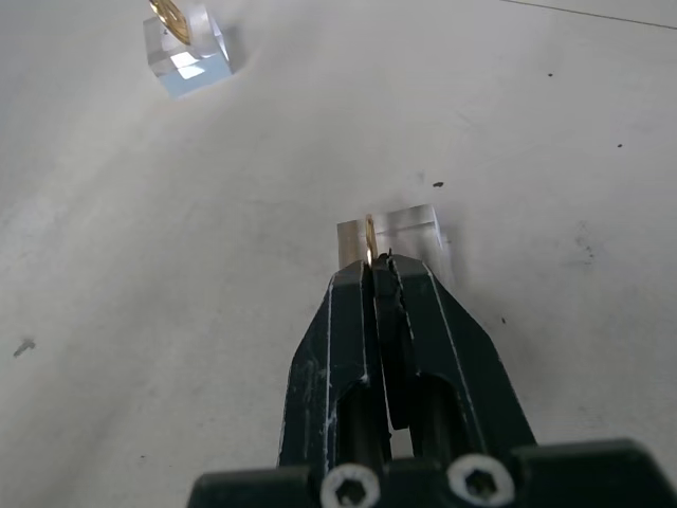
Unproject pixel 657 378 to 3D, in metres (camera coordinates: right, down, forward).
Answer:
(0.083, 0.032, 0.107)

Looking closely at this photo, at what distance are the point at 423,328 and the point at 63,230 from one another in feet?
0.48

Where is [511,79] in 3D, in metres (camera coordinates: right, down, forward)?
(0.068, -0.068, 0.160)

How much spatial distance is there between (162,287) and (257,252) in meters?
0.03

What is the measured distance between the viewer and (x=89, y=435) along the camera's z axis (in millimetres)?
119

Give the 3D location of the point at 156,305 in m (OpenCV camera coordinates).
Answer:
(-0.058, 0.017, 0.135)

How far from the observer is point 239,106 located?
0.557 ft

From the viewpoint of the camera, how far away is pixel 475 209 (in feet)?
0.44

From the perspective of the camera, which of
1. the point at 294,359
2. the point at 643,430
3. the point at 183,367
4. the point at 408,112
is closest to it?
the point at 294,359

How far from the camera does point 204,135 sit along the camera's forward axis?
16.5cm

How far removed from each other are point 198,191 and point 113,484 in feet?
0.32

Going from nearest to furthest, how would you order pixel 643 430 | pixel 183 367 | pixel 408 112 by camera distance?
pixel 643 430 < pixel 183 367 < pixel 408 112

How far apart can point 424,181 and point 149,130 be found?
0.371ft

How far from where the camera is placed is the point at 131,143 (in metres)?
0.17

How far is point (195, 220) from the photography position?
0.484ft

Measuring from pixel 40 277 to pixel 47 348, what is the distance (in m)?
0.03

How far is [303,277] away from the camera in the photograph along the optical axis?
13.2cm

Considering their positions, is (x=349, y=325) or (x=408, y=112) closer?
(x=349, y=325)

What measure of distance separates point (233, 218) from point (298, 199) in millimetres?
24

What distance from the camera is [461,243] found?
0.425ft

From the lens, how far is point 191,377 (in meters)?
0.12

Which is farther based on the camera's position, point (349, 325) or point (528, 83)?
point (528, 83)

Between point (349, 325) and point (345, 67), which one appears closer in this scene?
point (349, 325)
